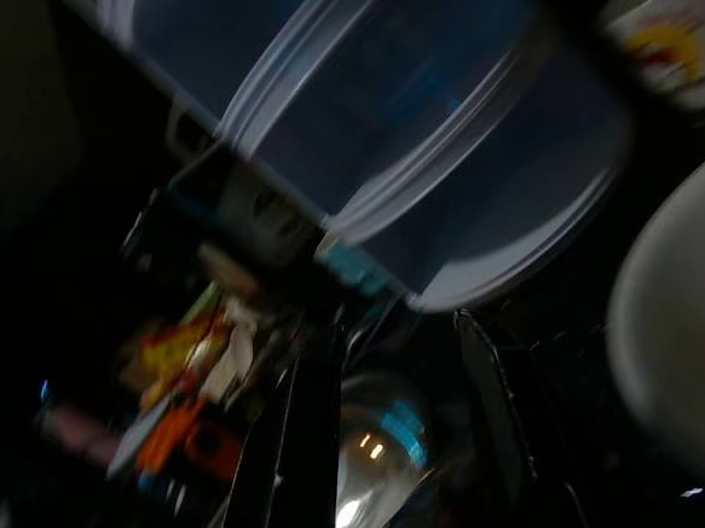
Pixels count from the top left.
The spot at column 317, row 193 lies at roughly 391 mm from the camera.
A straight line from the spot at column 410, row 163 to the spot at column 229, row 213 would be 335 mm long.
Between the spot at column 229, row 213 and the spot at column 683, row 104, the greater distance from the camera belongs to the spot at column 229, row 213.
